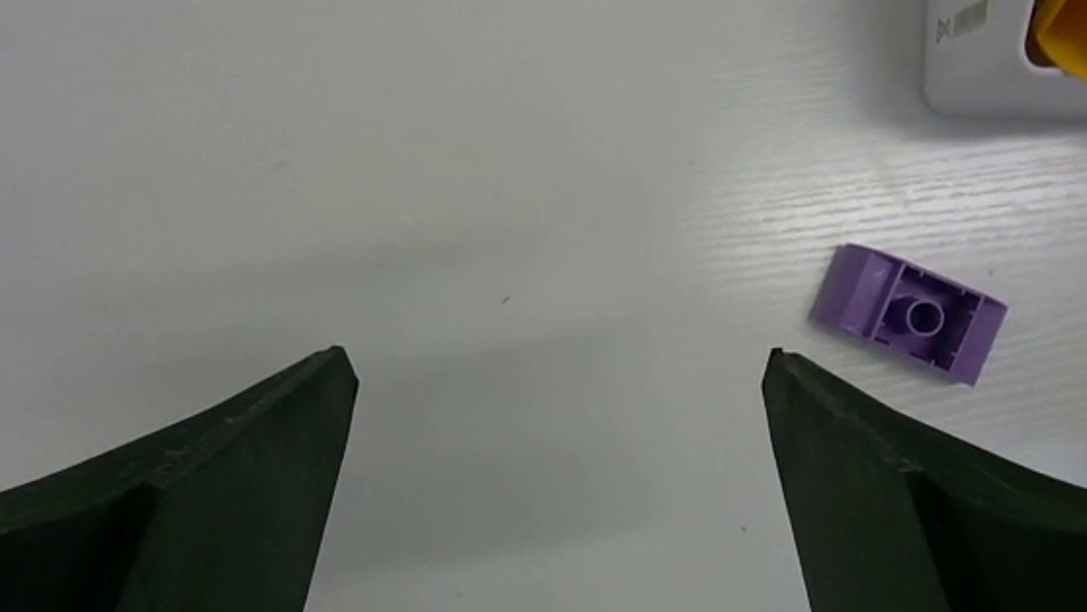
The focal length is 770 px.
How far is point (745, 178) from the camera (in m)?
0.29
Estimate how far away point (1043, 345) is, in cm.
28.8
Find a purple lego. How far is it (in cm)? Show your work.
Pixel: (876, 298)
Opposite edges: (827, 277), (992, 345)
Size in pixels = sqrt((992 - 827)^2 + (345 - 277)^2) = 178 px
Actual size ≈ 6.1 cm
Distance from the camera = focal length * actual size / size in pixels = 770 * 6.1 / 178 = 26.4 cm
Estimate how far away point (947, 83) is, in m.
0.27
